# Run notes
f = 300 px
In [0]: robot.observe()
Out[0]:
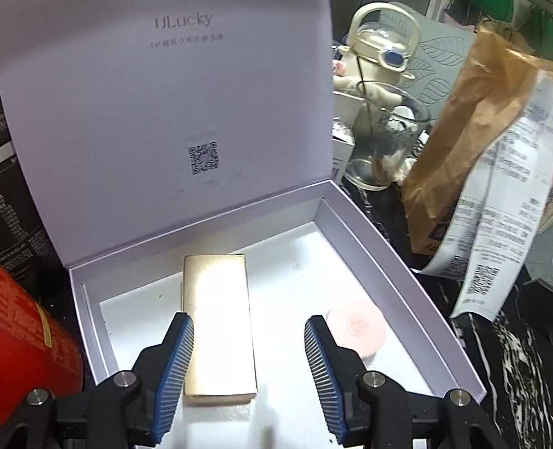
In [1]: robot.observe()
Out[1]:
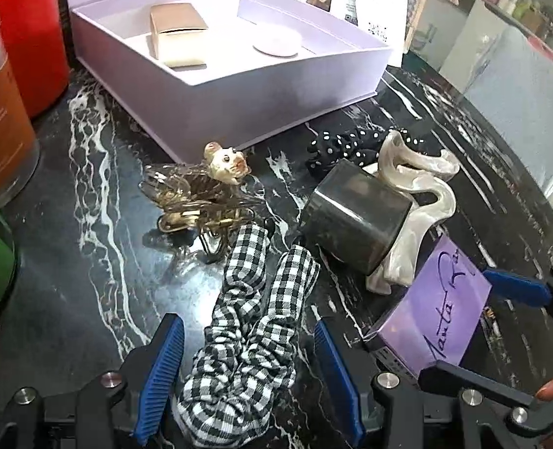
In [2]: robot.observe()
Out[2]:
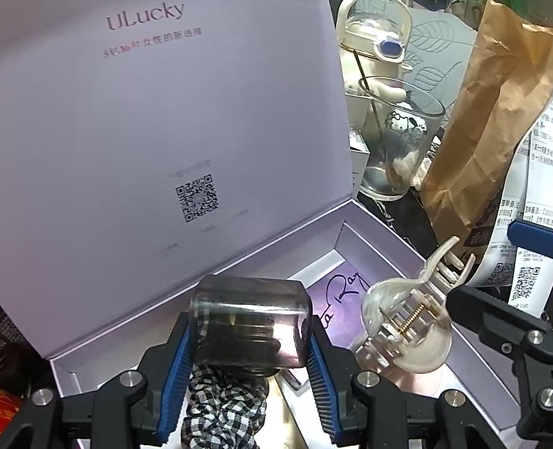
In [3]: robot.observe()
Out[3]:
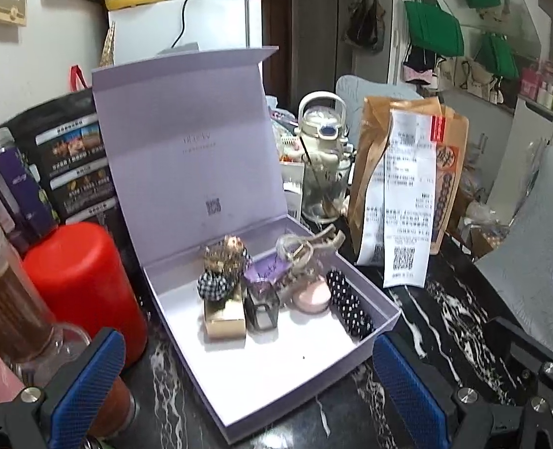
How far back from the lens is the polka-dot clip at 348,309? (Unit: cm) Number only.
34.4
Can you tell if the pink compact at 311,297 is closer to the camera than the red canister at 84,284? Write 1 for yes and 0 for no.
0
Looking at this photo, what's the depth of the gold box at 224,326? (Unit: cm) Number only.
31.1
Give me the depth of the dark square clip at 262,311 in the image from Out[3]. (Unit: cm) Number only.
32.2
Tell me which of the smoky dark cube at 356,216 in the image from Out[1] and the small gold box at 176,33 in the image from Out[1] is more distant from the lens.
small gold box
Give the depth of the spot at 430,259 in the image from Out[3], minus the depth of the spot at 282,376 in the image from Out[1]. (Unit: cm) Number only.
36.5
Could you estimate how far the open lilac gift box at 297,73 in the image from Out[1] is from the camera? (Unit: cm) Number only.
17.0
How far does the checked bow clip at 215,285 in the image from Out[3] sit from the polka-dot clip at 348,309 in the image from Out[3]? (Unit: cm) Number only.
15.9
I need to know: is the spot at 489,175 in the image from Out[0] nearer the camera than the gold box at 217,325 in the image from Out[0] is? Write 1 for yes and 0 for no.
0
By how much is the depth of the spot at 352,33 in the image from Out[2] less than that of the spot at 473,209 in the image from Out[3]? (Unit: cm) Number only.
121.2
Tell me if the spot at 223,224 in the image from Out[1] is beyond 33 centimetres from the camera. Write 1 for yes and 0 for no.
0
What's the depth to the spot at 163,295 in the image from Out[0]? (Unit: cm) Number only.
22.1
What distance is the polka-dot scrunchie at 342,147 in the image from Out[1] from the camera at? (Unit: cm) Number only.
18.1
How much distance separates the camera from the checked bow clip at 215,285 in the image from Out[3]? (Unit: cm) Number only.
30.7
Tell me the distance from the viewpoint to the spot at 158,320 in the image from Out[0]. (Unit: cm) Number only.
20.8
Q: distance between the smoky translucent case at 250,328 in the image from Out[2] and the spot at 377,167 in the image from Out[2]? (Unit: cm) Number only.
23.9
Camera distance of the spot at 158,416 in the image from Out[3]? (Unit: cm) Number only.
24.3
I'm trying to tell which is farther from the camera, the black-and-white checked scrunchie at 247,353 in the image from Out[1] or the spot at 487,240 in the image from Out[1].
spot at 487,240 in the image from Out[1]
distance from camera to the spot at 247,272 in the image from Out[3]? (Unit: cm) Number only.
39.7
